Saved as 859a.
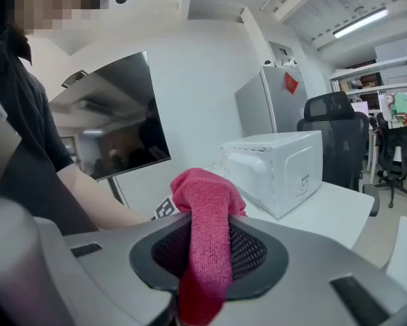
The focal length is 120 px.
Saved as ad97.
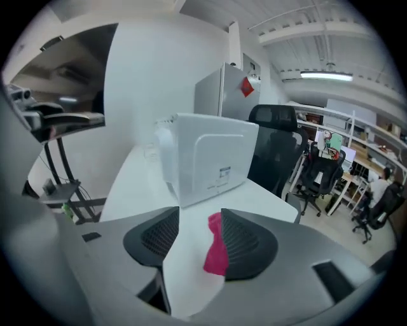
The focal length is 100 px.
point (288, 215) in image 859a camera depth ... 33.4 cm
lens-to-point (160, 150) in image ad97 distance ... 22.9 cm
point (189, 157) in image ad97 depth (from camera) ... 21.0 cm
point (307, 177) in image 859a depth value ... 32.6 cm
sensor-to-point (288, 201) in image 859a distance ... 32.3 cm
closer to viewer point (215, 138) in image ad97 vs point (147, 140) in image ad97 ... point (215, 138) in image ad97
